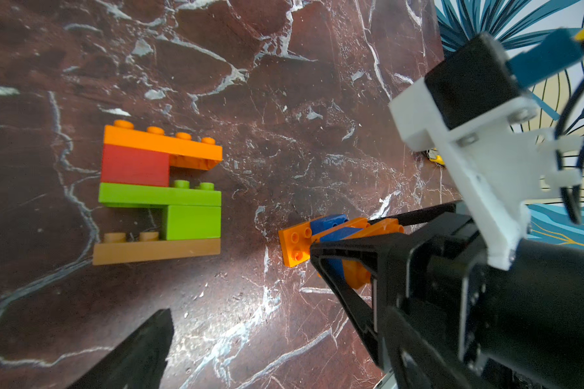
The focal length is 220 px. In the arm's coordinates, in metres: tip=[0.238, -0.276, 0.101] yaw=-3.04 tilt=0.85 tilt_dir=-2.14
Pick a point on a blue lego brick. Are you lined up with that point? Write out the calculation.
Blue lego brick: pixel (328, 222)
Spot straight below the gripper: (210, 280)
Gap right in the picture ≈ 0.098 m
Gap up in the picture ≈ 0.042 m
Picture right, in the arm's axes = (cos(yaw), sin(yaw)) = (cos(-3.04), sin(-3.04)) = (-0.995, -0.101)
Picture up, in the arm's axes = (-sin(yaw), cos(yaw)) = (0.101, -0.995)
Move = gap right × picture right + gap up × picture up = 0.098 × (-0.995, -0.101) + 0.042 × (0.101, -0.995) = (-0.093, -0.052) m
New position = tip + move = (0.238, -0.276) + (-0.093, -0.052) = (0.145, -0.328) m
Length of the move = √((-0.093)² + (-0.052)²) = 0.107 m
Lined up (within 0.02 m)? 0.107 ≥ 0.02, so no
